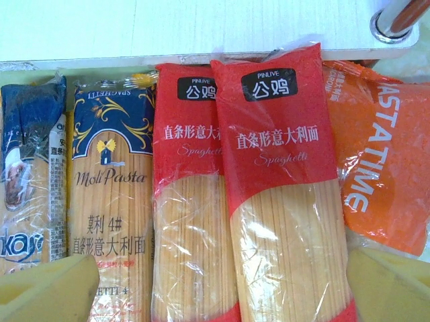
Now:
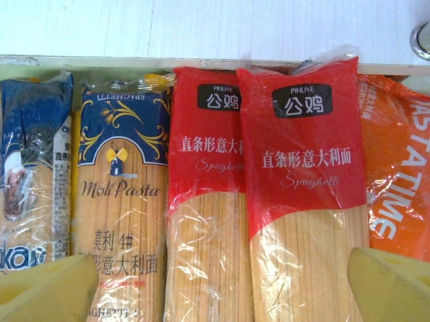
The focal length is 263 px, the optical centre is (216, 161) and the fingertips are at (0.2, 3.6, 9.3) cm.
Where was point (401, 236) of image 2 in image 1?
[373, 208]
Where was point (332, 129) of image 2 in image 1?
[298, 109]
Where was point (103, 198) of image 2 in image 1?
[95, 186]
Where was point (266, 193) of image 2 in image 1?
[241, 172]
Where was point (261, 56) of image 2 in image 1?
[232, 48]
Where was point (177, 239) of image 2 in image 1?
[162, 220]
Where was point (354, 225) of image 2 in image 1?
[326, 198]
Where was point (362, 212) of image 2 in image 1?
[333, 186]
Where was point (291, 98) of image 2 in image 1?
[258, 83]
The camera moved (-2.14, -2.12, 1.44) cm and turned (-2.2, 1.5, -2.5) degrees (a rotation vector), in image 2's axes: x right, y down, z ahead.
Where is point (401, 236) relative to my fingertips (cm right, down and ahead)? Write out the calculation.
In image 1: (373, 208)
Lens distortion: small
Corrected for the turn = (373, 208) rotated by (2.2, -1.5, 2.5) degrees = (361, 204)
Shift in x = 361 - 401 = -40 px
Pixels from centre = 361 - 216 = 145 px
Depth = (focal length × move right - pixels from centre × move ahead) / shift = (263 × (-2.14) - 145 × 1.44) / (-40) = (-562.82 - 208.8) / (-40) = -771.62 / (-40) = 19.3 cm
Right of the camera ≈ 13.8 cm
Down from the camera ≈ 5.6 cm
Offset = (right, down, depth) - fingertips = (13.8, 5.6, 19.3) - (0.2, 3.6, 9.3) = (13.6, 2.0, 10.0) cm
Is that point where the fingertips would close? no
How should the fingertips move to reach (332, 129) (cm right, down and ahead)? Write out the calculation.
In image 1: (298, 109)
Lens distortion: small
Corrected for the turn = (298, 109) rotated by (2.2, -1.5, 2.5) degrees = (294, 102)
Shift in x = 294 - 332 = -38 px
Pixels from centre = 294 - 216 = 78 px
Depth = (focal length × move right - pixels from centre × move ahead) / shift = (263 × (-2.14) - 78 × 1.44) / (-38) = (-562.82 - 112.32) / (-38) = -675.14 / (-38) = 17.8 cm
Right of the camera = (x - centre x) × depth / focal length = (332 - 216) × 17.8 / 263 = 7.9 cm
Down from the camera = (y - centre y) × depth / focal length = (129 - 161) × 17.8 / 263 = -2.2 cm
Offset = (right, down, depth) - fingertips = (7.9, -2.2, 17.8) - (0.2, 3.6, 9.3) = (7.7, -5.8, 8.5) cm
Is that point where the fingertips would close? no
